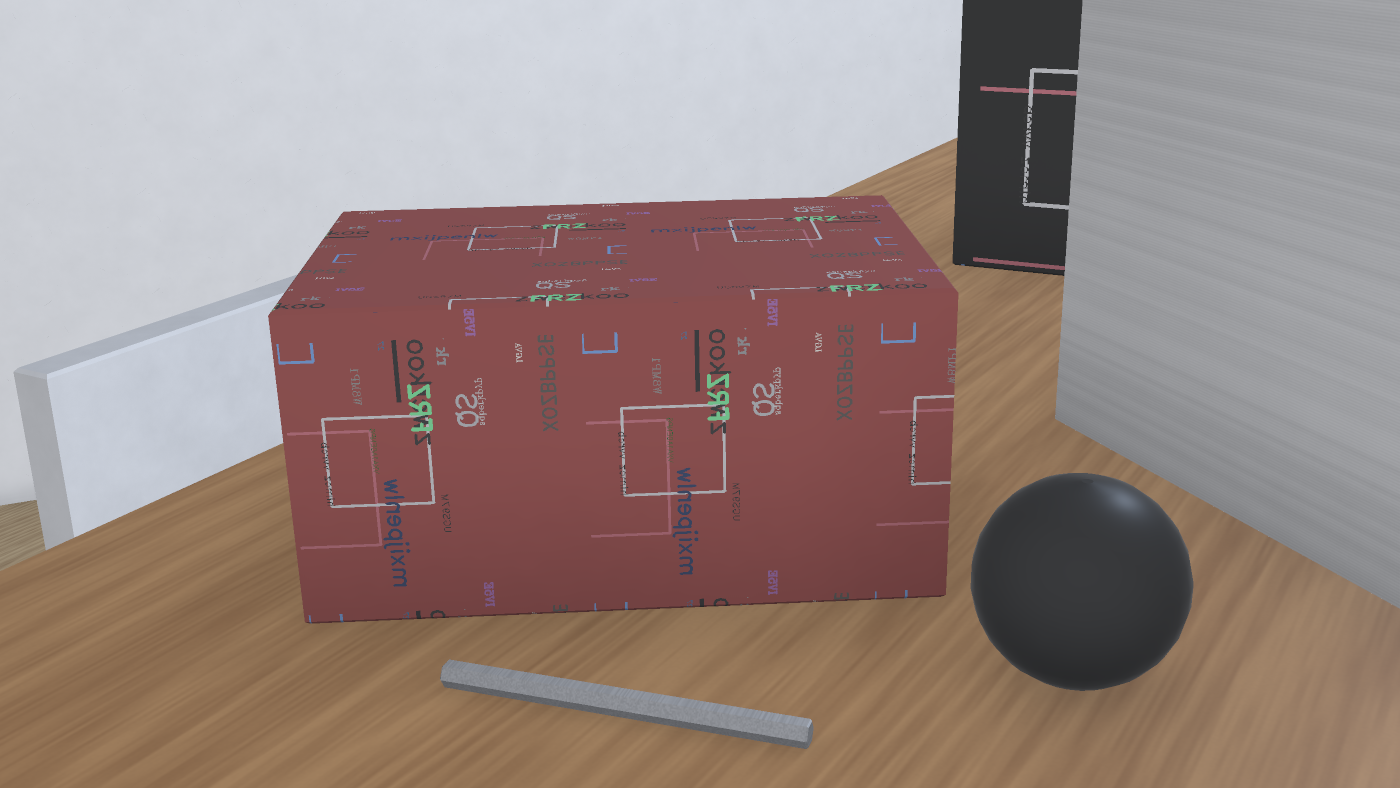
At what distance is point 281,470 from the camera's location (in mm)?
390

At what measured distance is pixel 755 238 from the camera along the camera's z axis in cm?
33.5

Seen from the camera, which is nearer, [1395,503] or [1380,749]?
[1380,749]

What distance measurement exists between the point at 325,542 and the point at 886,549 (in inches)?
4.48

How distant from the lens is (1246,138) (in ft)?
1.087

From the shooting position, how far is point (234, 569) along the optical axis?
0.337 metres

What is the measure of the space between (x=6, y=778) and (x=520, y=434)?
0.109m

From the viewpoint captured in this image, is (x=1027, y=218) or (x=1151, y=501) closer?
(x=1151, y=501)

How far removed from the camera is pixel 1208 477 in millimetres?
359

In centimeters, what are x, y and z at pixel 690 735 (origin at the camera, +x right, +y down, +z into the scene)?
(-0.2, 6.1, 27.1)

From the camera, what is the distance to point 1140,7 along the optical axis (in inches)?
14.06

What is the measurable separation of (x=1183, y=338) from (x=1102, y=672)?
0.393 feet

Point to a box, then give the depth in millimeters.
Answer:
(616,408), 300 millimeters

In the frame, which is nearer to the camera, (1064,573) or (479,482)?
(1064,573)

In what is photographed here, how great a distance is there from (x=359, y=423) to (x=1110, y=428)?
196 millimetres

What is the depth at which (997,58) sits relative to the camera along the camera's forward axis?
1.749 feet

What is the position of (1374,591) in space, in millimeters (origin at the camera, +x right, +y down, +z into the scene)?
(140, 41, 316)

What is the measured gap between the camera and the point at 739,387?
300 mm
